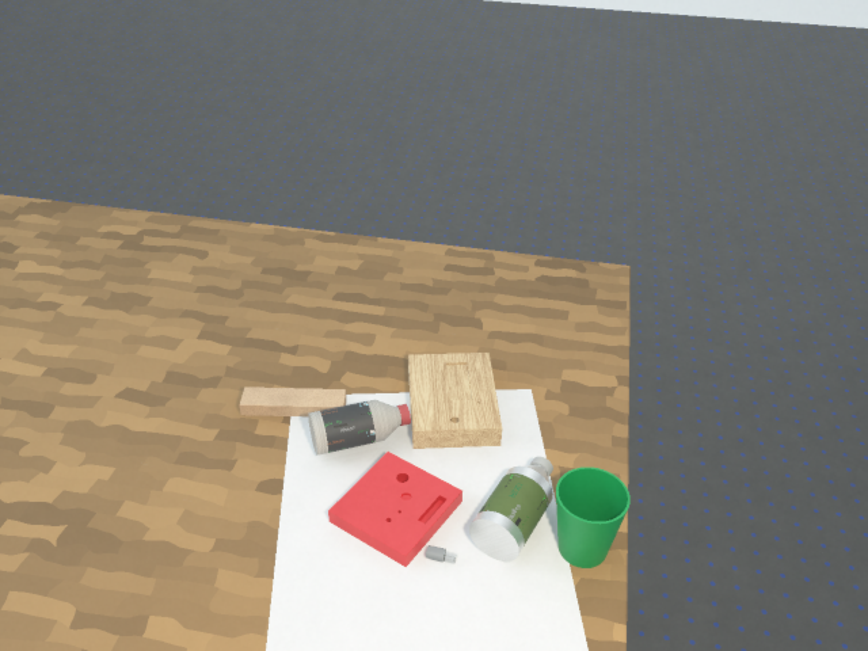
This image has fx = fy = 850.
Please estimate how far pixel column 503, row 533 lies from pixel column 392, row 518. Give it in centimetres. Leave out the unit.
15

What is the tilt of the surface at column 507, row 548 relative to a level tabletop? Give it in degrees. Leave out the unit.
90

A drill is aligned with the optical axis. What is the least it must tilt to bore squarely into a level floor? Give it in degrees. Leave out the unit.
52

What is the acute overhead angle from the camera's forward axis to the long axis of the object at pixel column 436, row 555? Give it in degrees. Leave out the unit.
75

